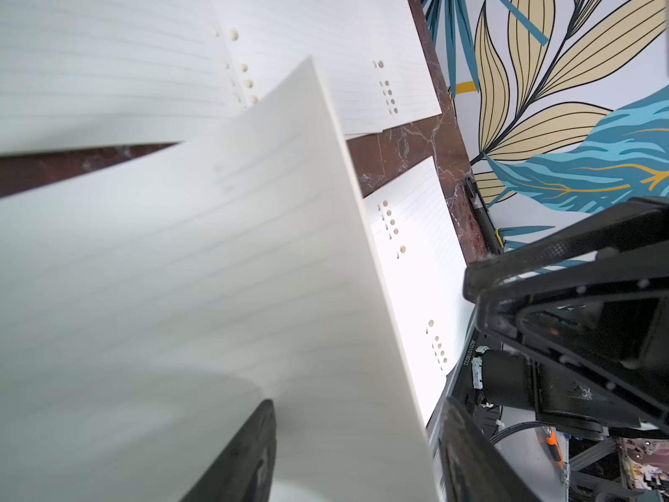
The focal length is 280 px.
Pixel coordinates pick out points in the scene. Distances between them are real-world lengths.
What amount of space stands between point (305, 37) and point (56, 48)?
161 millimetres

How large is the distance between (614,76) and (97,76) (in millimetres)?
588

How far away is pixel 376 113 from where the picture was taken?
28.7cm

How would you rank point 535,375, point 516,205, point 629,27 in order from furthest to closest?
point 516,205 → point 629,27 → point 535,375

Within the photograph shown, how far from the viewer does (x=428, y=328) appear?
29.7 centimetres

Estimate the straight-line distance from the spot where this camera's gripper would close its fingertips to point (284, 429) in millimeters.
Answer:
49

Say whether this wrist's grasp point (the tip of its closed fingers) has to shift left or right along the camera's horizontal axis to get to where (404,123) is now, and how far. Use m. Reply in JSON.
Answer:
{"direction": "right", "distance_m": 0.077}

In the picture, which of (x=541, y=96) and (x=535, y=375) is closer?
(x=535, y=375)

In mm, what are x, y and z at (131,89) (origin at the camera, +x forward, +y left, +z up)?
(142, 96, 72)

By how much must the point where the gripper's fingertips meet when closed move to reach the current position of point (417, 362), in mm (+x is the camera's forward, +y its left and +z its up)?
(179, -76, -53)

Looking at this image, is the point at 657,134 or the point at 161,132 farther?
the point at 657,134

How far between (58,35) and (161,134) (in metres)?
0.046

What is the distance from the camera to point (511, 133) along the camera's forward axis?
484 millimetres

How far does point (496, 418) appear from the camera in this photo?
36.0 centimetres

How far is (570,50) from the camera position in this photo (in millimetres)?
391

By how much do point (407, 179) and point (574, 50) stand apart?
0.351 m

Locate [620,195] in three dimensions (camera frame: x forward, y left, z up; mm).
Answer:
(426, -474, 86)

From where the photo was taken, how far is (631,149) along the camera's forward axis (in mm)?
393

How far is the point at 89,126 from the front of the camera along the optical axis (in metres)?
0.130

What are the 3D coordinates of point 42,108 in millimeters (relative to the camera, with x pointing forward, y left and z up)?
(121, 115, 53)

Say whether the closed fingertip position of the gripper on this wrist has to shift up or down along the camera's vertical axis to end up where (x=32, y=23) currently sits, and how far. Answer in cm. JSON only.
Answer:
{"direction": "up", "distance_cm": 13.5}

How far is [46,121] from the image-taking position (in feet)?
0.397

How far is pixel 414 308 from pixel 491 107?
41.3 centimetres

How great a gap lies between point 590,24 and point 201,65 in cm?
52.3

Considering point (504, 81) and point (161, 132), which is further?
point (504, 81)

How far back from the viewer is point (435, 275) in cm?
32.5

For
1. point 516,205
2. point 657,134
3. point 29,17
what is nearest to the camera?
point 29,17
